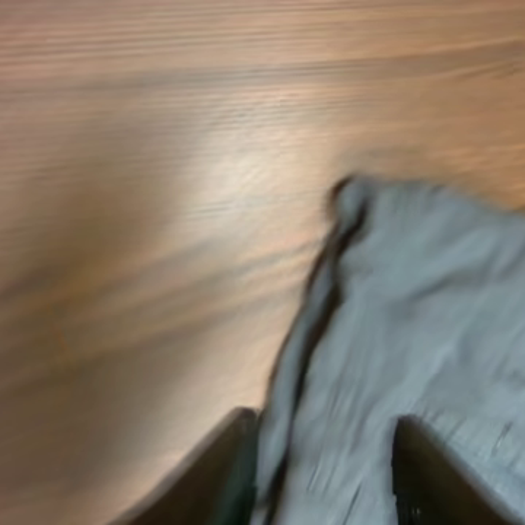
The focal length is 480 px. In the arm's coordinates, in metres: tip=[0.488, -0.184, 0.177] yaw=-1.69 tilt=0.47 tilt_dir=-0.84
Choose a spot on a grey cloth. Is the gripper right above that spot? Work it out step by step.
Grey cloth: pixel (477, 325)
Going straight down, the gripper lands at: (223, 289)
Gap right in the image ≈ 0.144 m
Gap up in the image ≈ -0.022 m
Image right, in the arm's axes = (cos(yaw), sin(yaw)) = (cos(-1.69), sin(-1.69)) = (-0.119, -0.993)
Image up, in the arm's axes = (-sin(yaw), cos(yaw)) = (0.993, -0.119)
Move = gap right × image right + gap up × image up = 0.144 × (-0.119, -0.993) + (-0.022) × (0.993, -0.119) = (-0.039, -0.140) m
Target = tip + move = (0.488, -0.184) + (-0.039, -0.140) = (0.449, -0.324) m
Distance to move = √((-0.039)² + (-0.140)²) = 0.145 m
Lined up (within 0.02 m)? 0.145 ≥ 0.02, so no
